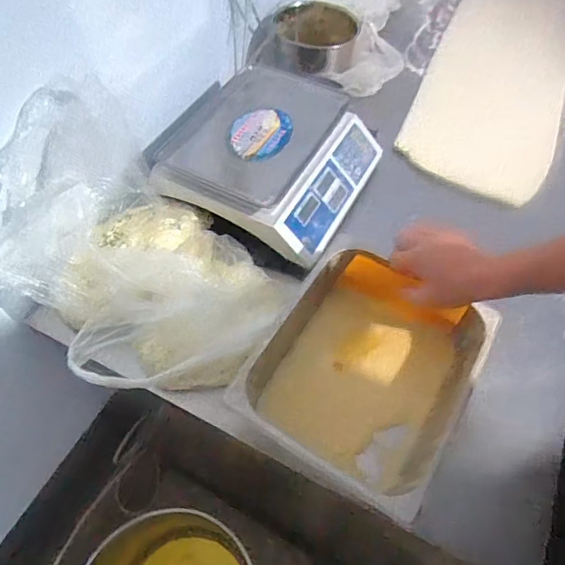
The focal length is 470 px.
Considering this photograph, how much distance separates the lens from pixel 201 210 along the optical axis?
81.6 cm

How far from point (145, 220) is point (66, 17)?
0.51 m

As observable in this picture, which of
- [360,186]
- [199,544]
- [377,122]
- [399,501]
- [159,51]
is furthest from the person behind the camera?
[199,544]

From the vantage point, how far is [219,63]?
1077mm

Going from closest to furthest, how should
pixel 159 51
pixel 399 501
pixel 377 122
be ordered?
pixel 399 501 → pixel 159 51 → pixel 377 122

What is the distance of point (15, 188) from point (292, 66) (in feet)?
2.43

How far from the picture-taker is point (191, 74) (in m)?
1.08

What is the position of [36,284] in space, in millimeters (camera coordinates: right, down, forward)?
(-347, 3, 655)

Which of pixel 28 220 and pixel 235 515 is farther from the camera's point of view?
pixel 235 515

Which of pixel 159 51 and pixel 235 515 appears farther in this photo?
pixel 235 515

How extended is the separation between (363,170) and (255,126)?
0.22m

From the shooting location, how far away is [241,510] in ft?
4.36

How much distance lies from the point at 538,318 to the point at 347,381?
35.8 centimetres

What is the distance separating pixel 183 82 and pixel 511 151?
107.1 centimetres

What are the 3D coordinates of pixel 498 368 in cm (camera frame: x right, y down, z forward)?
(35.9, 14.3, 77.5)

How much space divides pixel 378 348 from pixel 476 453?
0.704ft

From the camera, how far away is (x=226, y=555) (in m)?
1.25

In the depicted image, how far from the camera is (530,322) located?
0.79 m

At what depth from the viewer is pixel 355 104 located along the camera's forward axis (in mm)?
1054

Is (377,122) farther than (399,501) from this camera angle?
Yes

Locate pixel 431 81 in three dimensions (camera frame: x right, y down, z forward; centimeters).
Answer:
(38.2, -51.5, 119.4)

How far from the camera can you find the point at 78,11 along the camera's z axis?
0.93 metres

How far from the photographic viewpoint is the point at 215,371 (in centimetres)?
66.6
